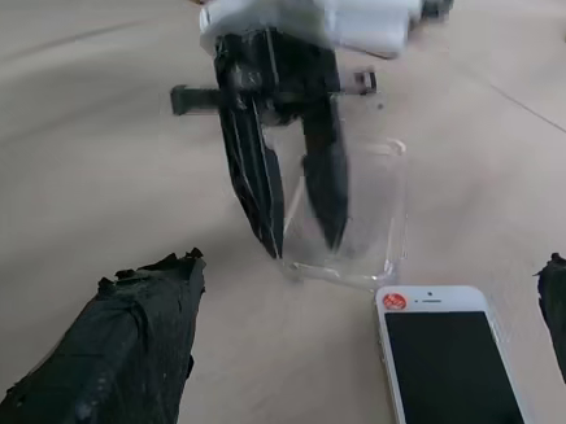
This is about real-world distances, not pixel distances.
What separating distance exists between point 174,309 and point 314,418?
0.132 meters

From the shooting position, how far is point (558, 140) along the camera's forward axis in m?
0.336

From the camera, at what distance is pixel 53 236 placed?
26.4 cm

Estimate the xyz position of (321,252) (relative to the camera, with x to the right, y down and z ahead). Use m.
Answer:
(0.020, 0.020, 0.257)

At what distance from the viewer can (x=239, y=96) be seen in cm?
22.5

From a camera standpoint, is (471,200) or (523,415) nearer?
(523,415)

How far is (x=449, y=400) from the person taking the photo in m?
0.196

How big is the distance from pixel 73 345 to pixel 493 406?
180 mm

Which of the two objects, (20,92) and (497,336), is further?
(20,92)

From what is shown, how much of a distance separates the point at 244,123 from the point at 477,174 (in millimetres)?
153

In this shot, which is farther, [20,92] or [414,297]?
[20,92]

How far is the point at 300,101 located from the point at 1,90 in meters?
0.236

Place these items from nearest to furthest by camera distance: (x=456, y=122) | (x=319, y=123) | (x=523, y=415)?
(x=523, y=415)
(x=319, y=123)
(x=456, y=122)

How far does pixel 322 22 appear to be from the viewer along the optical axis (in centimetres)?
20.9

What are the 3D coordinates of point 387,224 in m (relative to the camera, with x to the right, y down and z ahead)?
(0.055, 0.007, 0.267)

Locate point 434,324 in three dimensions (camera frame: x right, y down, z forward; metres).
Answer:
(0.067, 0.050, 0.222)

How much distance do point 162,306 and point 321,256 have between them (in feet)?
0.593

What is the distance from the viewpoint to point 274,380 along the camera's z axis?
208 mm

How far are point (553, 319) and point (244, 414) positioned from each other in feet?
0.447

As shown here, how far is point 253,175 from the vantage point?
0.235 metres

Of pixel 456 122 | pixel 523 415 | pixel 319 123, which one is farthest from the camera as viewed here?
pixel 456 122

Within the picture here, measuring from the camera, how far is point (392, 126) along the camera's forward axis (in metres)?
0.336

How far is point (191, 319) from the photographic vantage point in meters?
0.096
